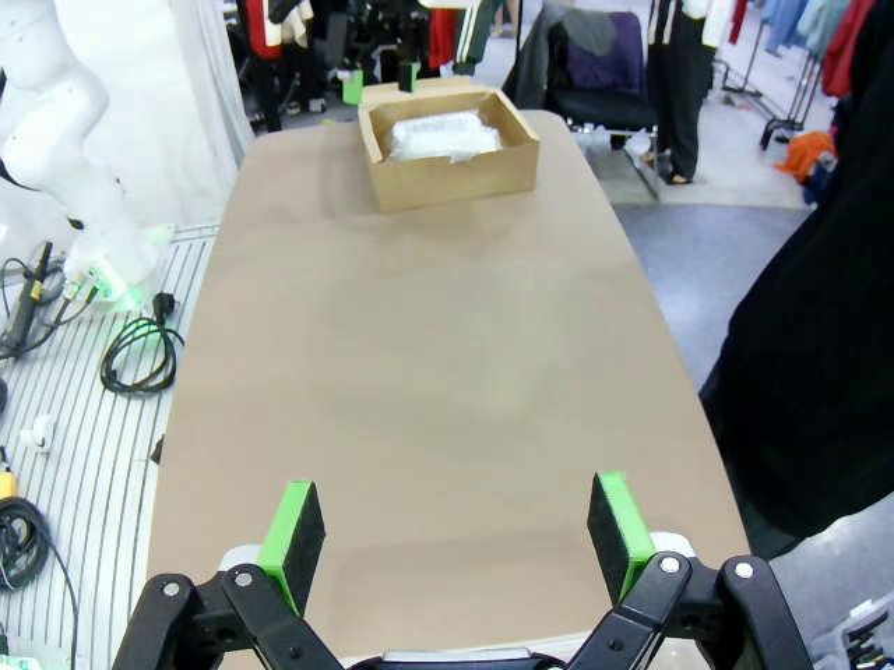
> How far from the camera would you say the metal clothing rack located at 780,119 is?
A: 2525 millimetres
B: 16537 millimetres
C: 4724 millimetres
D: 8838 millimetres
A
